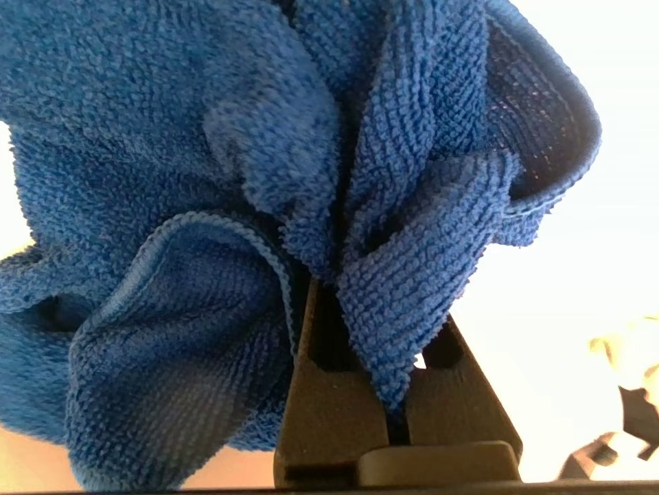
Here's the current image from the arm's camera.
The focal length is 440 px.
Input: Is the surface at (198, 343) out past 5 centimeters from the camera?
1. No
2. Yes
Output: 2. Yes
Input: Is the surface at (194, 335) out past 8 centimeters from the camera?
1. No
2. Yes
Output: 2. Yes
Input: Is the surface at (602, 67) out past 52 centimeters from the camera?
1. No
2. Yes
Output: 1. No
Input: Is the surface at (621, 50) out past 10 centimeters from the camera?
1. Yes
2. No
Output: 1. Yes
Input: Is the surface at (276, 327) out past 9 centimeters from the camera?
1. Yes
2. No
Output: 1. Yes
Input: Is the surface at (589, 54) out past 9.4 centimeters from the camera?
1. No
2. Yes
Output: 2. Yes
